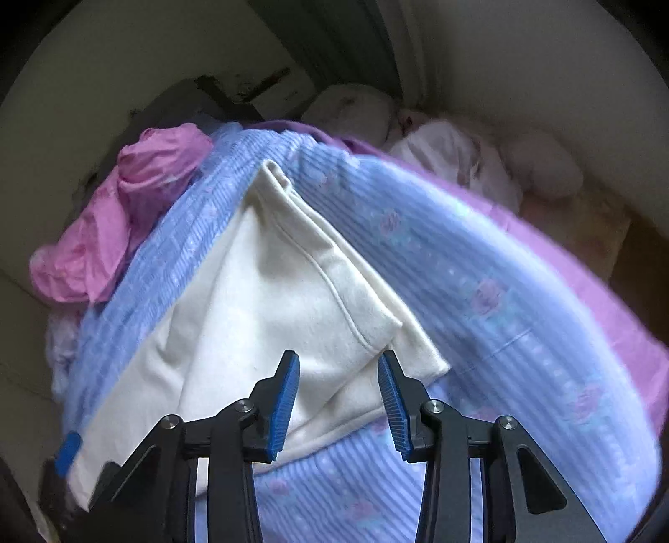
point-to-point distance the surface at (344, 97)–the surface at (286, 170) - 116.4 cm.
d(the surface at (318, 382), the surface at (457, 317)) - 9.8 cm.
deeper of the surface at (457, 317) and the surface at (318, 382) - The surface at (318, 382).
